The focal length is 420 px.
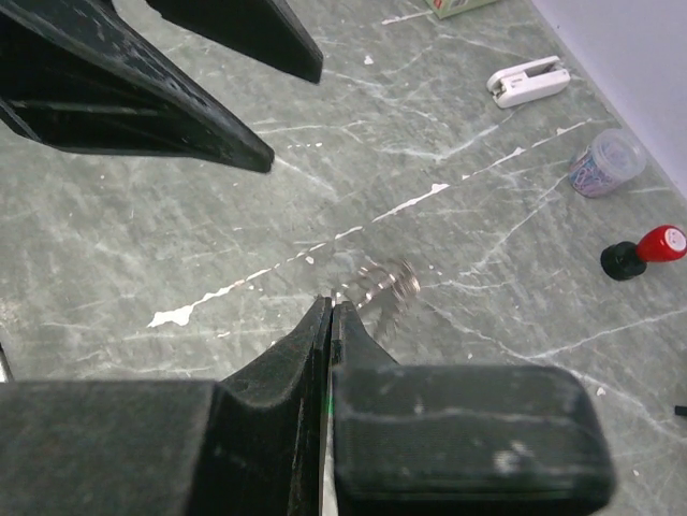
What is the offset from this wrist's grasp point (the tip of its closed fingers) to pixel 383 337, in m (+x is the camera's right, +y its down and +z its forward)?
(0.033, 0.059, 0.243)

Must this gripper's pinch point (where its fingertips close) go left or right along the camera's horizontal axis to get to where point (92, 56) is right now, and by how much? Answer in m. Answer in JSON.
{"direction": "left", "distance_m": 0.065}

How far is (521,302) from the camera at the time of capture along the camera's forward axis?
43.2 centimetres

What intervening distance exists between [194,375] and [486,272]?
295mm

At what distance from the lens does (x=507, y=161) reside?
48.8 cm

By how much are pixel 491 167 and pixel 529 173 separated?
0.160ft

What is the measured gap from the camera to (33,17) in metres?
0.10

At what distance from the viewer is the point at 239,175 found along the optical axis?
0.42m

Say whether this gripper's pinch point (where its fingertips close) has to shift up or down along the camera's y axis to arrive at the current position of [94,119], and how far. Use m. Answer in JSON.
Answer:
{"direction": "up", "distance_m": 0.061}

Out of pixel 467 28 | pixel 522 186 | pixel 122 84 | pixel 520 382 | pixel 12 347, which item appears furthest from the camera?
pixel 467 28

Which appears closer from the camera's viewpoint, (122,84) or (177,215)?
(122,84)

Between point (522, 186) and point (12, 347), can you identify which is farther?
point (522, 186)

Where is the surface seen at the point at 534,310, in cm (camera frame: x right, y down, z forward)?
(18.7, 5.7, 43.2)

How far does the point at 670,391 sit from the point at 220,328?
454 millimetres

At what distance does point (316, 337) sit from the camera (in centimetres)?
10.3

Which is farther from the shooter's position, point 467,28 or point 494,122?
point 467,28

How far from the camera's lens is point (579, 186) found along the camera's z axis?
19.16 inches

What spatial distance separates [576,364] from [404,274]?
7.75 inches

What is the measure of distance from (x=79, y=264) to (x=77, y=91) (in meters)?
0.29

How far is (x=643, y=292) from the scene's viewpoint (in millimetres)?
464

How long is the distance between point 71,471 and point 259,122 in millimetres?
448

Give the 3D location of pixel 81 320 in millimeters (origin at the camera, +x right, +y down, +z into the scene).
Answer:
(-226, 55, 349)

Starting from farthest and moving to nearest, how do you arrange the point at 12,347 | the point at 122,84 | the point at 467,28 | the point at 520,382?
the point at 467,28, the point at 12,347, the point at 122,84, the point at 520,382

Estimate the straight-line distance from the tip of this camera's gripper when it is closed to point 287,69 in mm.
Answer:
95

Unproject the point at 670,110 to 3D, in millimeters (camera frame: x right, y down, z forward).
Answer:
(395, -179, 517)

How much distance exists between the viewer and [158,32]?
456 mm

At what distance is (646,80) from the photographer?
525mm
